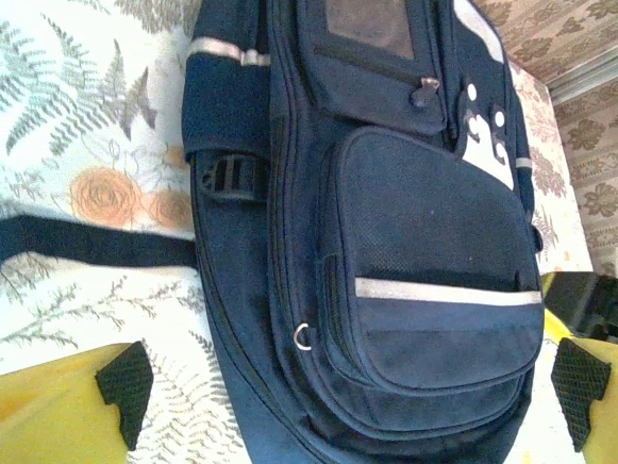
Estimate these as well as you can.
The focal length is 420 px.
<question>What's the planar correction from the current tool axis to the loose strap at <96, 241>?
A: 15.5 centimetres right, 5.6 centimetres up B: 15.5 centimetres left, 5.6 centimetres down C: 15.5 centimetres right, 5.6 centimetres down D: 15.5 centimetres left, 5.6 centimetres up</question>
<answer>B</answer>
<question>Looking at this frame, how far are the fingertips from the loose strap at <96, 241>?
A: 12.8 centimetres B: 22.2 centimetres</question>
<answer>B</answer>
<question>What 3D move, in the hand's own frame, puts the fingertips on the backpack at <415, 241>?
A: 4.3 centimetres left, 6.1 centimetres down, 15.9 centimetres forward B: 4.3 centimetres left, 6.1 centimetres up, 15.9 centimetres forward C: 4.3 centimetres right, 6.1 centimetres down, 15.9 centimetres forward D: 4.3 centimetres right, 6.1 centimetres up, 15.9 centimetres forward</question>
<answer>C</answer>
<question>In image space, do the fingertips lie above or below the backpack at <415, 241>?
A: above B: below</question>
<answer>B</answer>
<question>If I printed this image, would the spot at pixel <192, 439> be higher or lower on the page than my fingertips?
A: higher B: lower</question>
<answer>B</answer>
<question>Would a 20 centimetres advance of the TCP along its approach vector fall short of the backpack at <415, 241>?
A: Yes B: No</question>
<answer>B</answer>
